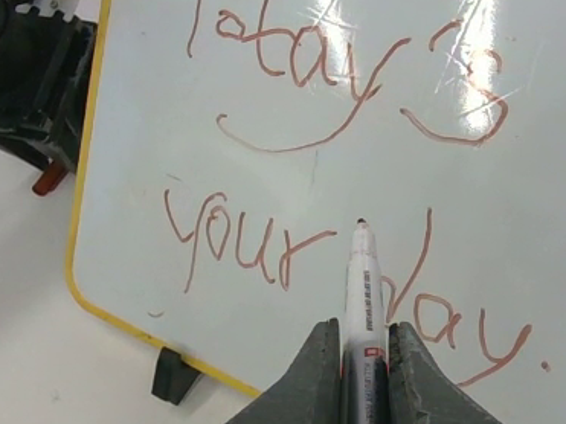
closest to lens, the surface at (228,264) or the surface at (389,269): surface at (389,269)
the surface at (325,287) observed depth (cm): 34.9
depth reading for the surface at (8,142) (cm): 53.3
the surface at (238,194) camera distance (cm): 37.0
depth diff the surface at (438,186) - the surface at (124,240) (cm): -10.7
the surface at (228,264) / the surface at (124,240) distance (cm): 7.6
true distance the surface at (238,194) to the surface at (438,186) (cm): 11.4
